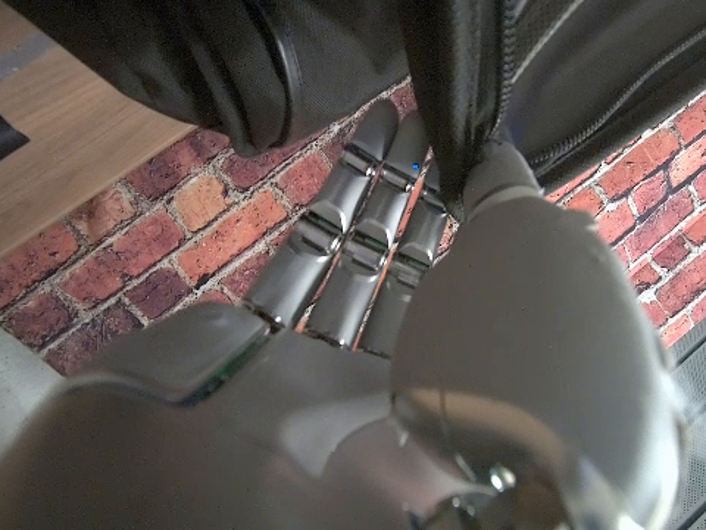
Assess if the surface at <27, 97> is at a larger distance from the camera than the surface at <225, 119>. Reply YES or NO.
YES
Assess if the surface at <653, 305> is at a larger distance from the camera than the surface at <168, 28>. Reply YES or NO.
YES
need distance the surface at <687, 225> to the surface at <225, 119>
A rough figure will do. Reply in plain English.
The distance is about 88 cm.
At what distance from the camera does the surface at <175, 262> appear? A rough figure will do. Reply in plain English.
Estimated at 60 cm.
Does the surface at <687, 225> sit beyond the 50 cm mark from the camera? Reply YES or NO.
YES
